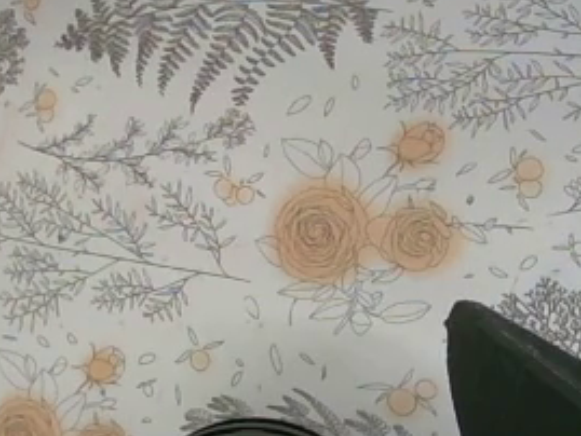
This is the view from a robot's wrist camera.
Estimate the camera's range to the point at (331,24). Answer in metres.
0.378 m

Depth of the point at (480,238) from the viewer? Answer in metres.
0.351 m

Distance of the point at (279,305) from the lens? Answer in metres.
0.369 m

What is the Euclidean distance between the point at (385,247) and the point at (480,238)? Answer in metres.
0.038 m

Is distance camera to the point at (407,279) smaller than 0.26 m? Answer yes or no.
no

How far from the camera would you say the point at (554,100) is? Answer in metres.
0.350 m

